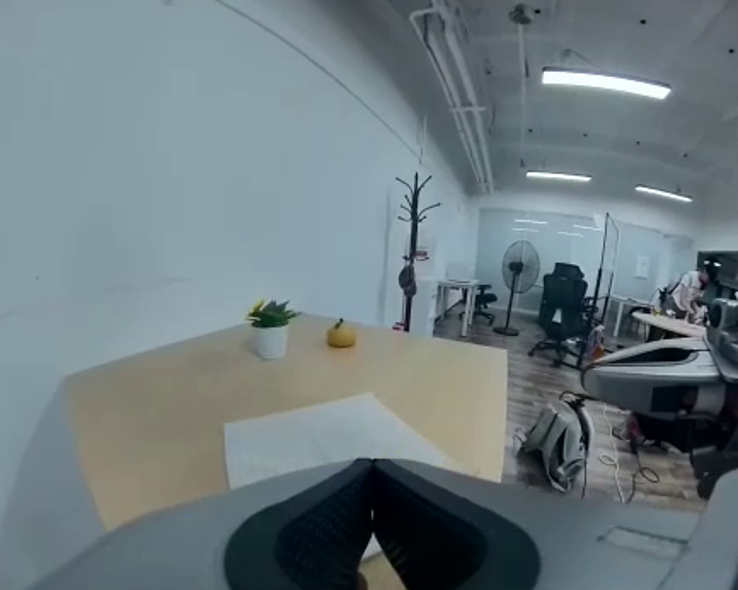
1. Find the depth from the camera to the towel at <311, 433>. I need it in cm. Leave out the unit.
37.9
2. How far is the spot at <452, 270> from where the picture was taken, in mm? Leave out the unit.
4154
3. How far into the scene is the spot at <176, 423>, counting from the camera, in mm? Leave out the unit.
359
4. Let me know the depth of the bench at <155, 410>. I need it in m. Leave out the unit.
0.385
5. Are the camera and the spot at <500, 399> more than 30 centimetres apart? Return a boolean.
true
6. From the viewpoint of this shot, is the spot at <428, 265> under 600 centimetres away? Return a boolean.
true
